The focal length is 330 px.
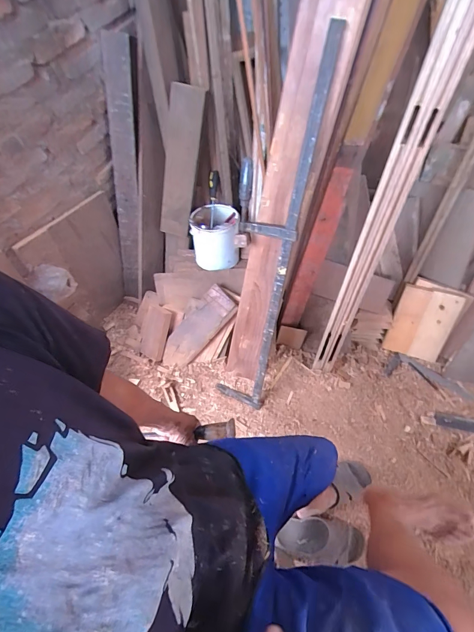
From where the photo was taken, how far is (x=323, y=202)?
3.337ft

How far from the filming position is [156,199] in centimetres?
128.4

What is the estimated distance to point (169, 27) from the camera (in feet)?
3.433

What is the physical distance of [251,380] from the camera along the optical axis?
1259 millimetres

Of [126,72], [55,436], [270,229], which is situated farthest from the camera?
[126,72]

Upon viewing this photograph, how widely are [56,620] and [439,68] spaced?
97.3 cm

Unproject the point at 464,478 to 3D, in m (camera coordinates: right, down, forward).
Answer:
(0.738, 0.527, 1.082)

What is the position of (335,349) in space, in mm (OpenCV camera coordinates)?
(360, 122, 1217)

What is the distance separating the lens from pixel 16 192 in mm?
992

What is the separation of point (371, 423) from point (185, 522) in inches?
38.44

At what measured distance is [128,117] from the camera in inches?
46.14

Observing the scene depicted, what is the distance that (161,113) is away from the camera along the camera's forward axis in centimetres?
114.4

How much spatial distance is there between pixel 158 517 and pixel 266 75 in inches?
42.72

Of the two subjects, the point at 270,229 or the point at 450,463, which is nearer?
the point at 270,229

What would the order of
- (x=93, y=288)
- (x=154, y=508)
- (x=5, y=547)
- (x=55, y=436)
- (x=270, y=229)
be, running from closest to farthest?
(x=5, y=547), (x=55, y=436), (x=154, y=508), (x=270, y=229), (x=93, y=288)

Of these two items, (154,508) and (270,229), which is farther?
(270,229)

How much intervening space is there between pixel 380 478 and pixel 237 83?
54.57 inches

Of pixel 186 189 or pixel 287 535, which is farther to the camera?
pixel 186 189

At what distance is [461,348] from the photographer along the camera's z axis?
4.064 feet

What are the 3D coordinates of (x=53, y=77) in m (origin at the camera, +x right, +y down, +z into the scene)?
(-0.536, -0.695, 0.972)

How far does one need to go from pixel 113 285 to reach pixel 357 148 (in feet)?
3.646

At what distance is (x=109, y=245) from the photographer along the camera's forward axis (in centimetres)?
140.9

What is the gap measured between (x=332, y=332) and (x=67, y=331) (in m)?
0.957
